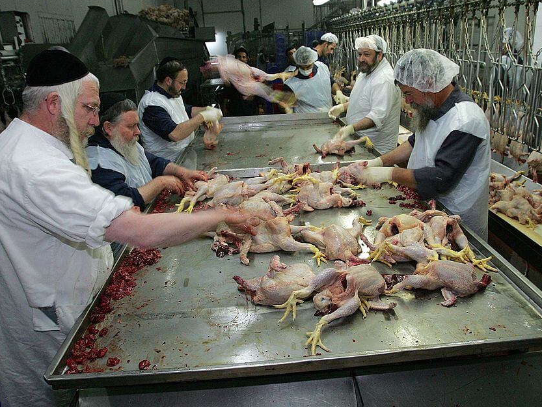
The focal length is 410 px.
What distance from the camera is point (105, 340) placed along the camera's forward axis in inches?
74.6

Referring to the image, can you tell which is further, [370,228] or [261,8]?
[261,8]

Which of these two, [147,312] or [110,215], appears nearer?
[110,215]

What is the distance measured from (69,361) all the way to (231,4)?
21.2 m

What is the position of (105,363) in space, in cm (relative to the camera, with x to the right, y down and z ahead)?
(-69, 67, 175)

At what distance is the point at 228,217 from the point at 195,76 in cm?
876

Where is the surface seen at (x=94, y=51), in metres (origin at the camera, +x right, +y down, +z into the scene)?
(-3.38, -2.91, 7.99)

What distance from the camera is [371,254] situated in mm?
2370

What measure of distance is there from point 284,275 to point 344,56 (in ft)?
31.5

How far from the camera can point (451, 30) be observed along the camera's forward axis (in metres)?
4.83

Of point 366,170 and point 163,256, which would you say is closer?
point 163,256

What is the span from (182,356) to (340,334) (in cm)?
69

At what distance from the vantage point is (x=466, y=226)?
2627mm

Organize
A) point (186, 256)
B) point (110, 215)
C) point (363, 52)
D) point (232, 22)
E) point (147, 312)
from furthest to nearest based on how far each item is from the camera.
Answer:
point (232, 22) > point (363, 52) > point (186, 256) > point (147, 312) > point (110, 215)

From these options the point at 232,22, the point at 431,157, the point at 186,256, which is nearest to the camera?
the point at 186,256

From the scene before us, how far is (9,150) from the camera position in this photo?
1764mm

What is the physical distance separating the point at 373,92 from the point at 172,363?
4.31 m

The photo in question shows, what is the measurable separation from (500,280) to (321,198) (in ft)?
4.45

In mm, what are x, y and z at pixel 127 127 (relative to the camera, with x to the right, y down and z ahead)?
(-1076, -573, 3136)

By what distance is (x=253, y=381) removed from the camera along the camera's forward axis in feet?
6.16

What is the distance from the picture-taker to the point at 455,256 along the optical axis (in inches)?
88.6

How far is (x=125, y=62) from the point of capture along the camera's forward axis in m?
6.19

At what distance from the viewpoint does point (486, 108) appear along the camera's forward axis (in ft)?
16.7
